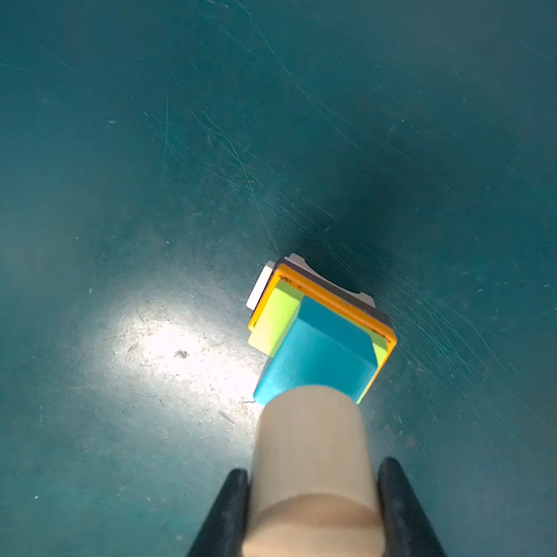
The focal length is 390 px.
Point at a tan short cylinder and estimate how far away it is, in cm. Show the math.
Position in the image: (312, 548)
Opposite edges: (250, 489), (375, 489)
Size in the image = 375 − 250 = 125 px
Physical size ≈ 2.3 cm
Distance from the camera = focal length × physical size ÷ size in the image = 390 × 2.3 ÷ 125 = 7.2 cm
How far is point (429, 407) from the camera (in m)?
0.257
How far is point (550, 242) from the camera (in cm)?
23.0
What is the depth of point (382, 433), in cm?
26.4
